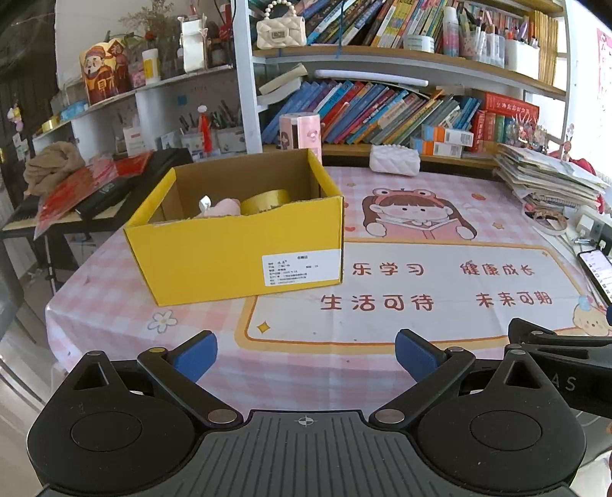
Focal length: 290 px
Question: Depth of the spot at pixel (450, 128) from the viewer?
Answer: 654 millimetres

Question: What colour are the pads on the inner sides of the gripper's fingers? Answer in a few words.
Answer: Dark blue

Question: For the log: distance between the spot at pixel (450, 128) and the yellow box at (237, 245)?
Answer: 688 millimetres

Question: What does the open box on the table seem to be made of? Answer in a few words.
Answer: Cardboard

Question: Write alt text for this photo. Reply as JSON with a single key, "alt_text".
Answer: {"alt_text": "A robot gripper in front of a desk with a pink checked cover, an open box on top and shelves of books behind."}

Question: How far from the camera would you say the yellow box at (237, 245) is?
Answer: 293 millimetres

